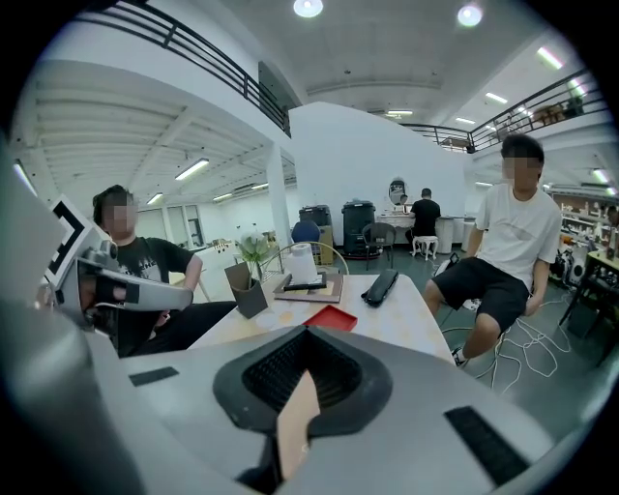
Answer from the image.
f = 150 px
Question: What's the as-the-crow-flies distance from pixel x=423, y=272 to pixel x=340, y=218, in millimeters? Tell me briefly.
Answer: Straight-line distance, pixel x=423, y=272 to pixel x=340, y=218: 1866 millimeters.

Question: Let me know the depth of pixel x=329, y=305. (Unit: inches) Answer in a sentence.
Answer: The z-distance from the camera to pixel x=329, y=305 is 16.3 inches.

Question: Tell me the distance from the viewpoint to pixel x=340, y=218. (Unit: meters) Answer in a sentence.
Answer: The z-distance from the camera to pixel x=340, y=218 is 3.023 meters.

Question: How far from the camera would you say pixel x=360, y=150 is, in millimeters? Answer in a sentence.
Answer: The z-distance from the camera to pixel x=360, y=150 is 2620 millimeters.

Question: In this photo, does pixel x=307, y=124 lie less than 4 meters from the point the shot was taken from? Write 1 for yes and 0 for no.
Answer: 1

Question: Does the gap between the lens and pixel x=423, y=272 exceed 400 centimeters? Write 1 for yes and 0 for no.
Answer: 0

